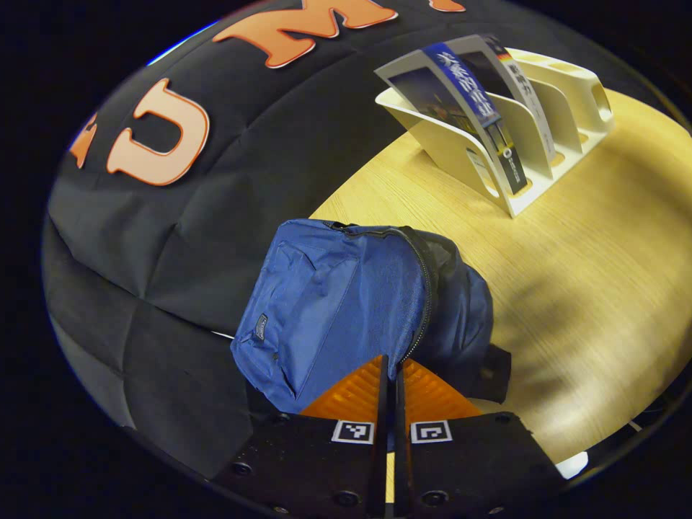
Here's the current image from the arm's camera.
Along the viewing direction, how far away is the spot at x=482, y=307 in mm?
194 millimetres.
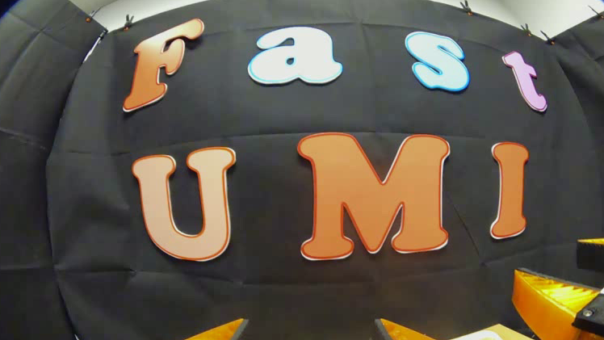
Along the viewing direction, how far away is the spot at x=520, y=162 in mm?
611 millimetres.
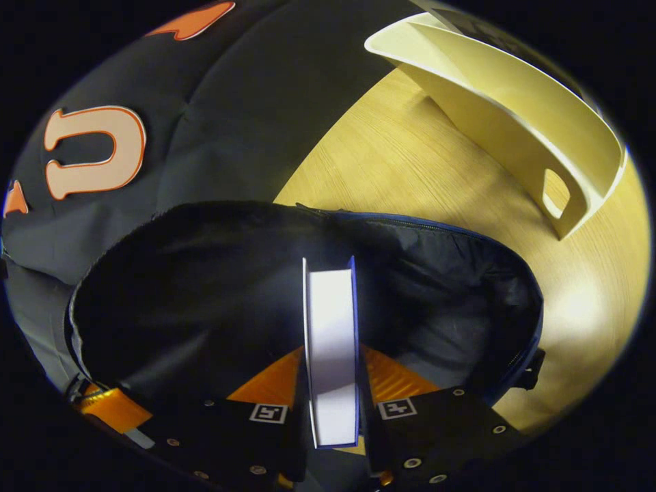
Along the viewing direction, how far away is the spot at x=361, y=361 in mm?
114 millimetres.
